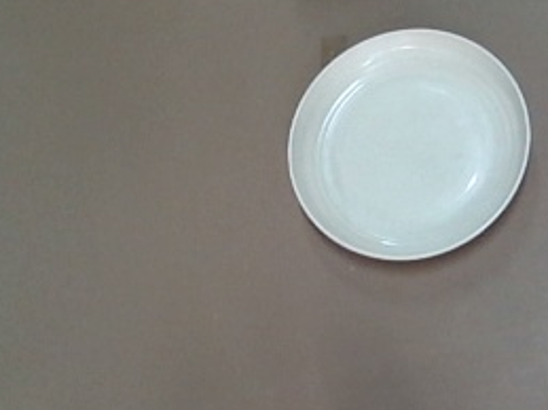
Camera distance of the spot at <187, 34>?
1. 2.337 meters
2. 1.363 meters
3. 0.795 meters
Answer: 3
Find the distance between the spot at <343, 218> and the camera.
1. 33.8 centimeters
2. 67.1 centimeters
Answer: 2
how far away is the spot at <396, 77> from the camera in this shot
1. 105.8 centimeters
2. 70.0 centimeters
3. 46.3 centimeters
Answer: 2
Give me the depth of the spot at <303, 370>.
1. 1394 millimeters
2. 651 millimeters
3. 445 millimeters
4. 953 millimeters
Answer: 2
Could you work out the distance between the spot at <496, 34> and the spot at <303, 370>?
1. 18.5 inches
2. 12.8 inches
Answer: 2
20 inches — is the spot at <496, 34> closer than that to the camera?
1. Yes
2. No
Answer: 2
